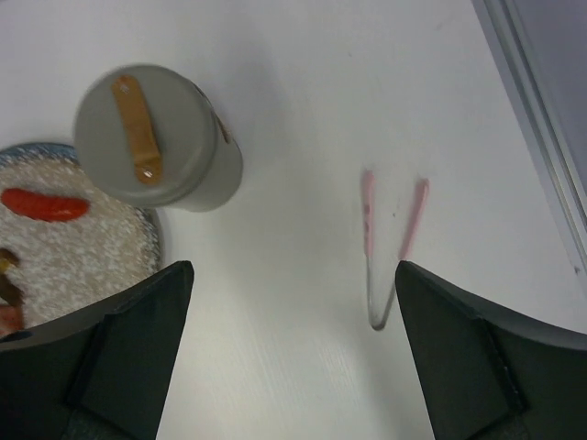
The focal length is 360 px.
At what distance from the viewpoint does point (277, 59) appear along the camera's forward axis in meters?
0.42

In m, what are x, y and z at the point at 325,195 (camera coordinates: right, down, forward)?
(0.033, -0.033, 0.422)

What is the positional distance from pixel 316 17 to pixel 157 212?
11.74 inches

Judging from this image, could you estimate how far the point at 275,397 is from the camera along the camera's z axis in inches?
16.51

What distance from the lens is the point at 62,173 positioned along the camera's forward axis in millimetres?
417

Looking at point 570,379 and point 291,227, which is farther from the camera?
point 291,227

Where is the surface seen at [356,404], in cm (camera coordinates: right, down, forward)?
(6.9, 21.2, 41.9)

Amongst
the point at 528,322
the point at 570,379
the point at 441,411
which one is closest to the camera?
the point at 570,379

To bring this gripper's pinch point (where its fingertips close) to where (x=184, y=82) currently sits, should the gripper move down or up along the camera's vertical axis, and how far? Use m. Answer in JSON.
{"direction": "up", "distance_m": 0.125}

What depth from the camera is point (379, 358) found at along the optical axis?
1.377ft

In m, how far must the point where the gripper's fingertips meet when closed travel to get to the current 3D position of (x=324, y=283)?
0.28

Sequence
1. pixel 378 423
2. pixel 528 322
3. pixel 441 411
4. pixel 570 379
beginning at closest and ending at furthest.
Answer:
1. pixel 570 379
2. pixel 528 322
3. pixel 441 411
4. pixel 378 423

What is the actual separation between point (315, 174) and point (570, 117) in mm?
327

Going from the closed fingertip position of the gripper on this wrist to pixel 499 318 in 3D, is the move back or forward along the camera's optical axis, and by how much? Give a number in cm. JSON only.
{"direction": "back", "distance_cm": 6.3}

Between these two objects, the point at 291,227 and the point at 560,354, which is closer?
the point at 560,354

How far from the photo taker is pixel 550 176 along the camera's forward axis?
42.6 cm

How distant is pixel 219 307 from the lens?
42.1cm

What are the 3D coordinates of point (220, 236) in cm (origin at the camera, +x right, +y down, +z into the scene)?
(-9.0, 1.4, 42.2)

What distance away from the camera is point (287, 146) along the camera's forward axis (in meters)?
0.42

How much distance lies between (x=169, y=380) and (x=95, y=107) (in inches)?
8.62

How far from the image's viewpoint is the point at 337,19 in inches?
16.69

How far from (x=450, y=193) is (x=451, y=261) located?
0.08m

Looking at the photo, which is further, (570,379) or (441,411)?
(441,411)

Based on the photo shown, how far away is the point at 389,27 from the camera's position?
42.4cm

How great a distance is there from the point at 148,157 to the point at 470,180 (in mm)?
353

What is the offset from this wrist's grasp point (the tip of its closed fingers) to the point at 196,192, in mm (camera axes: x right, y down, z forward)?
(-79, -44, 141)

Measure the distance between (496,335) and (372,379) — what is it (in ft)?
1.25
